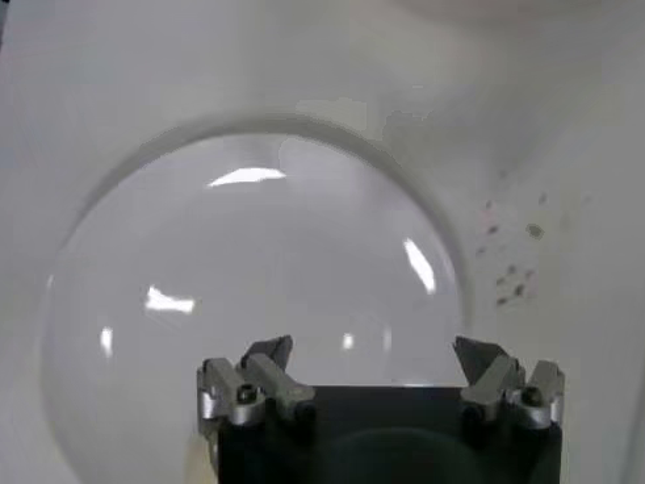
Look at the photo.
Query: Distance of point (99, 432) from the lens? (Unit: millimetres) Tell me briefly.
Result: Seen from the camera, point (99, 432) lies at a depth of 339 millimetres.
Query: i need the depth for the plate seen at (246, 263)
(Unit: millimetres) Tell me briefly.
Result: From the lens, the plate seen at (246, 263) is about 343 millimetres away.
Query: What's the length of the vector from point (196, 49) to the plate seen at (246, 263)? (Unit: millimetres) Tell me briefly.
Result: The direct distance between point (196, 49) and the plate seen at (246, 263) works out to 169 millimetres.
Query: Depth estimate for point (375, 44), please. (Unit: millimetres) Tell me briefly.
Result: Point (375, 44) sits 348 millimetres from the camera.
